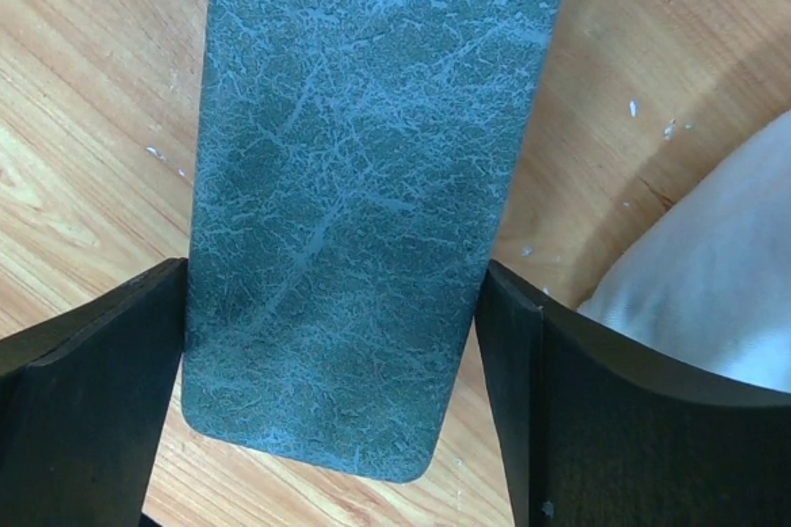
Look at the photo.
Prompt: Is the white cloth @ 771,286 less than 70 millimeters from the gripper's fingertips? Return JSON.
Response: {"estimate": false}

